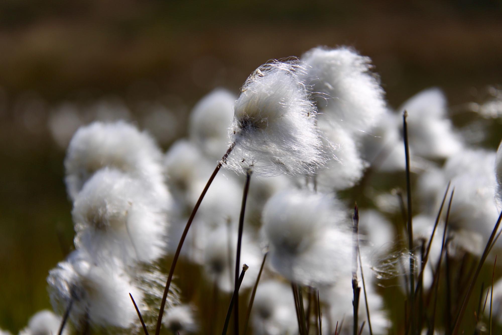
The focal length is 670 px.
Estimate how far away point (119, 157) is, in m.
0.288
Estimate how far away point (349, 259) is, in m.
0.246
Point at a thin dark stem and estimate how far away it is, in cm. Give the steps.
Position in the image: (185, 235)
Opposite edges: (155, 334), (233, 143)
Size in pixels = sqrt((233 - 155)**2 + (334 - 143)**2) = 206 px
True size ~ 6.8 cm
Depth = focal length * true size / size in pixels = 670 * 6.8 / 206 = 22.1 cm
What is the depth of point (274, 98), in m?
0.221
